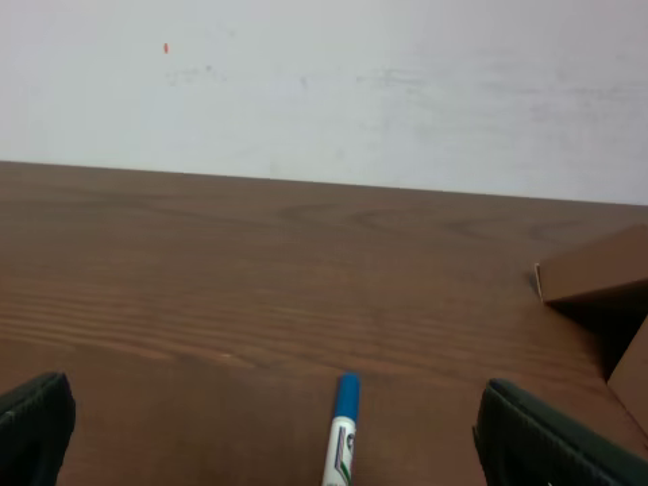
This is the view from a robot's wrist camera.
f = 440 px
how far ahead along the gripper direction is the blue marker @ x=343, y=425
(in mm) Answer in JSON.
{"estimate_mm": 121}
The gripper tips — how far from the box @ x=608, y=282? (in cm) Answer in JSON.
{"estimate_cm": 33}
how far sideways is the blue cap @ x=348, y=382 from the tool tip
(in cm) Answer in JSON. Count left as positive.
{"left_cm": -5}
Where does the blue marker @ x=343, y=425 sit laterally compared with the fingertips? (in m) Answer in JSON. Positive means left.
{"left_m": -0.04}
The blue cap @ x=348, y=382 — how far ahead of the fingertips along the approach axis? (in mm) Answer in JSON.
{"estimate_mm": 161}
